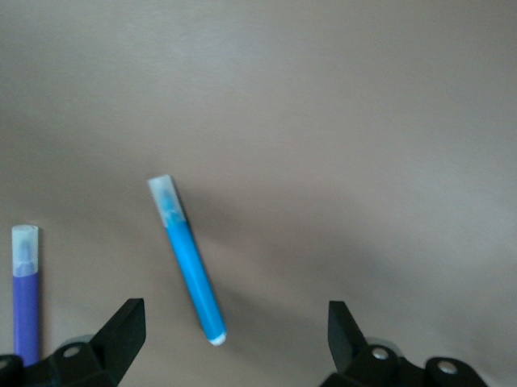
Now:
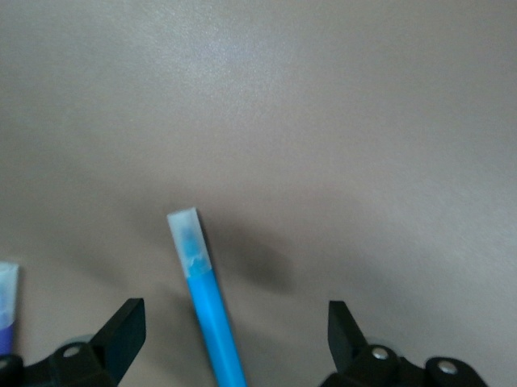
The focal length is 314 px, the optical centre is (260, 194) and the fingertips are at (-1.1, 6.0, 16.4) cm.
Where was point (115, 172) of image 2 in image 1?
[108, 150]
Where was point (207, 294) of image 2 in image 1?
[182, 240]
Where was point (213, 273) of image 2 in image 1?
[187, 225]
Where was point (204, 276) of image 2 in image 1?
[179, 225]
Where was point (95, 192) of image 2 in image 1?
[93, 166]
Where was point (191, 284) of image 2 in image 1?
[169, 232]
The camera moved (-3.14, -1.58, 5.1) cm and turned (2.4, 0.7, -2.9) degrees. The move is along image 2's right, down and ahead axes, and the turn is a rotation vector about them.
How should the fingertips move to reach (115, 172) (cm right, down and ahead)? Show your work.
Match in image 1: (108, 150)
Lens distortion: small
Corrected for the turn = (108, 150) rotated by (-2.4, -0.7, 2.9) degrees = (106, 155)
Shift in y = 155 − 172 = -17 px
Pixels from centre = 155 − 194 = -39 px
Depth = (focal length × move down − pixels from centre × move ahead) ÷ shift = (314 × (-1.58) − (-39) × 5.1) ÷ (-17) = (-496.12 − (-198.9)) ÷ (-17) = -297.22 ÷ (-17) = 17.5 cm
Right of the camera = (x − centre x) × depth ÷ focal length = (115 − 260) × 17.5 ÷ 314 = -8.1 cm
Down from the camera = (y − centre y) × depth ÷ focal length = (172 − 194) × 17.5 ÷ 314 = -1.2 cm
Offset = (right, down, depth) − fingertips = (-8.1, -1.2, 17.5) − (-1.1, 6.0, 16.4) = (-7.0, -7.2, 1.1) cm
Between the fingers? no
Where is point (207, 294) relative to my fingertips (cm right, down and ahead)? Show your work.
Match in image 1: (182, 240)
Lens distortion: small
Corrected for the turn = (182, 240) rotated by (-2.4, -0.7, 2.9) degrees = (175, 250)
Shift in y = 250 − 294 = -44 px
Pixels from centre = 250 − 194 = 56 px
Depth = (focal length × move down − pixels from centre × move ahead) ÷ shift = (314 × (-1.58) − 56 × 5.1) ÷ (-44) = (-496.12 − 285.6) ÷ (-44) = -781.72 ÷ (-44) = 17.8 cm
Right of the camera = (x − centre x) × depth ÷ focal length = (207 − 260) × 17.8 ÷ 314 = -3.0 cm
Down from the camera = (y − centre y) × depth ÷ focal length = (294 − 194) × 17.8 ÷ 314 = 5.7 cm
Offset = (right, down, depth) − fingertips = (-3.0, 5.7, 17.8) − (-1.1, 6.0, 16.4) = (-1.9, -0.3, 1.4) cm
Between the fingers? maybe
